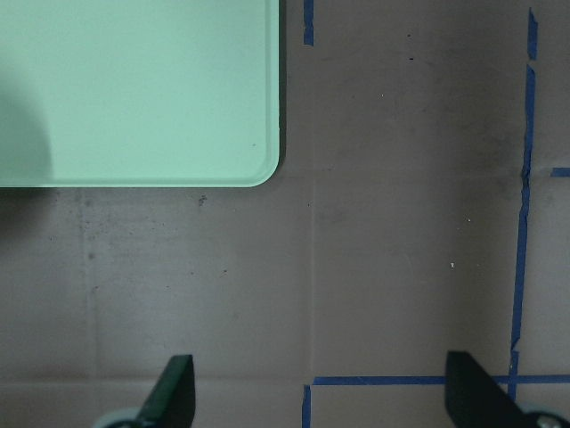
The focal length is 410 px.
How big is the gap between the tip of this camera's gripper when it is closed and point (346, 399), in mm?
350

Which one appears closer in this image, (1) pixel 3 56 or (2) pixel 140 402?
(1) pixel 3 56

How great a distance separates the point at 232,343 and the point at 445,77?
0.368 m

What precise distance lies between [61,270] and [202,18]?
309 mm

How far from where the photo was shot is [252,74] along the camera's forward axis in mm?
430

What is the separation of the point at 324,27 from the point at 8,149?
35.6 cm

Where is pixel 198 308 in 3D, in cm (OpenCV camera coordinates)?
(-9.7, 10.2, 45.7)

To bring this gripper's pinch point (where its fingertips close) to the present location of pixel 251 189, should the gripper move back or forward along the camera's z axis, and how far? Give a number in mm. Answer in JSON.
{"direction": "forward", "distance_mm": 283}

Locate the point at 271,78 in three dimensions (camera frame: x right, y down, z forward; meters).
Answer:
(-0.016, -0.142, 0.429)

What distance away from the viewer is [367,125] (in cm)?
43.6

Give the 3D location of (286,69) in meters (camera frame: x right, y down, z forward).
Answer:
(0.000, -0.151, 0.430)

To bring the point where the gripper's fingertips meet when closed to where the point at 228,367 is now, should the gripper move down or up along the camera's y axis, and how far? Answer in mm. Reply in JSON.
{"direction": "down", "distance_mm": 114}

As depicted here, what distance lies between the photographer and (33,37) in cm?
42.1

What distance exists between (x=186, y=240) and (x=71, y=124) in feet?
0.558

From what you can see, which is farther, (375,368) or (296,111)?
(375,368)

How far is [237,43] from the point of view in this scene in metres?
0.426

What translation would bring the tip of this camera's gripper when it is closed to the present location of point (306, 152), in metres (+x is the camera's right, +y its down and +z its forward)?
(0.010, -0.124, 0.279)

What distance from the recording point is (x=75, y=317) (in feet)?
1.502

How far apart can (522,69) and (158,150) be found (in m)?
0.390

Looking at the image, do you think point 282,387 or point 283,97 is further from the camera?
point 282,387

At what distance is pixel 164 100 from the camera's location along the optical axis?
43.2 centimetres

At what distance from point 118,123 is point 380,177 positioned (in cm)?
28.3

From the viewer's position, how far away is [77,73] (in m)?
0.426

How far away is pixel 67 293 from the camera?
45.5 cm

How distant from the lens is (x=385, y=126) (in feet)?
1.432
